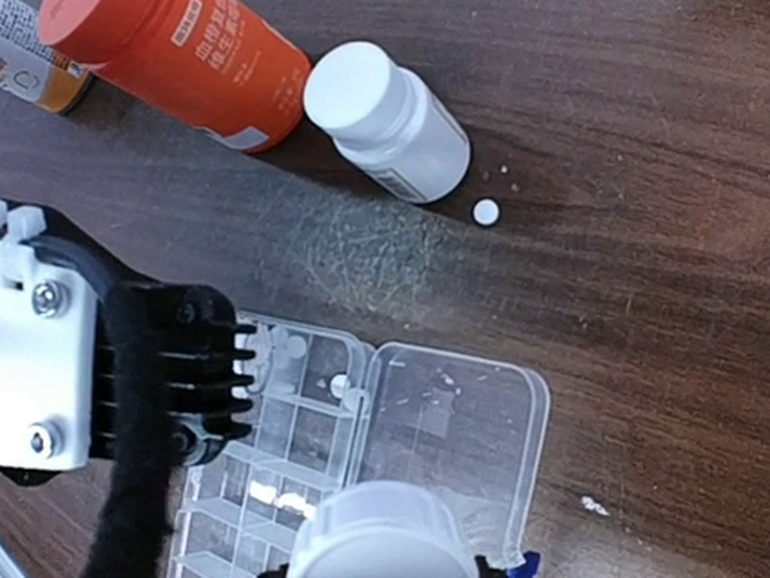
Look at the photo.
Would the robot find the white plastic bottle at pixel (386, 120) narrow enough for its fingers, which open to 7.2 centimetres? Write 1 for yes and 0 for no. 1
what move in the camera's directions, left/right, up/down and forward/back, gets the white cap at pixel (383, 573) to where the white plastic bottle at pixel (386, 120) is? Measure in centimeters. Right by 0.2 centimetres / up by 8.5 centimetres / forward by 8.8 centimetres
Judging by the photo, is the orange bottle at pixel (133, 11) more to the left or more to the right than the white cap at pixel (383, 573)? Left
